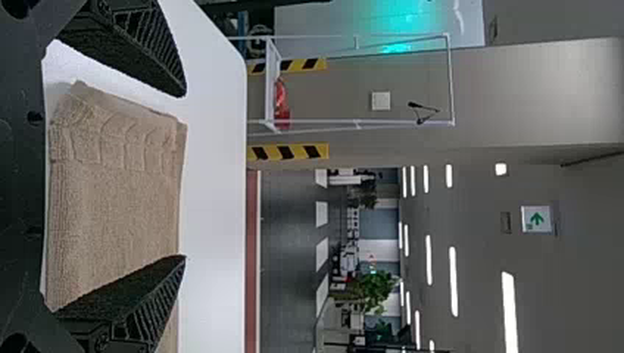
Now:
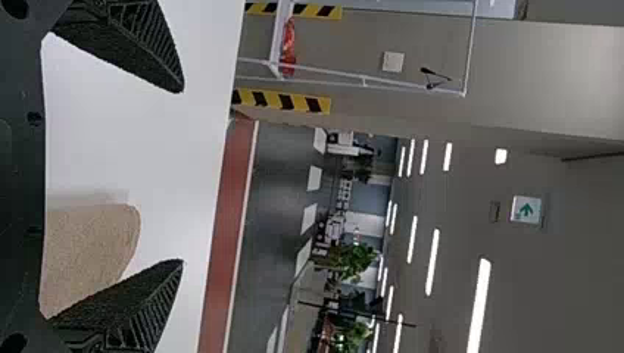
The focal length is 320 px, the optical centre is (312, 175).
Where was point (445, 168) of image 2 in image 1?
[448, 184]
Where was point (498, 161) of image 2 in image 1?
[498, 172]
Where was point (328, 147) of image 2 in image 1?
[330, 180]
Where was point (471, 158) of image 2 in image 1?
[472, 172]
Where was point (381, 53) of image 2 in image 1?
[369, 95]
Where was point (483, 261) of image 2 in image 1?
[505, 275]
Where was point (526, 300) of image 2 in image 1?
[556, 312]
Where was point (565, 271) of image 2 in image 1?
[590, 277]
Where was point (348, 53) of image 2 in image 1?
[337, 99]
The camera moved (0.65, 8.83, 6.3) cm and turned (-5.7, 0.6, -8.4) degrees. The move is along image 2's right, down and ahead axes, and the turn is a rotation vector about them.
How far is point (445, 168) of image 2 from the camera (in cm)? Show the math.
Same point in image 1: (448, 184)
Lens distortion: small
With the camera's turn undone = (448, 184) rotated by (5.7, -0.6, 8.4) degrees = (444, 172)
Shift in y = 172 − 168 = 4 px, too small to triangulate
Estimated depth ≈ 620.1 cm
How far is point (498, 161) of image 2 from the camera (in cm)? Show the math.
Same point in image 1: (498, 172)
Lens distortion: small
With the camera's turn undone = (498, 172) rotated by (5.7, -0.6, 8.4) degrees = (495, 167)
Shift in y = 167 − 161 = 6 px, too small to triangulate
Estimated depth ≈ 380.4 cm
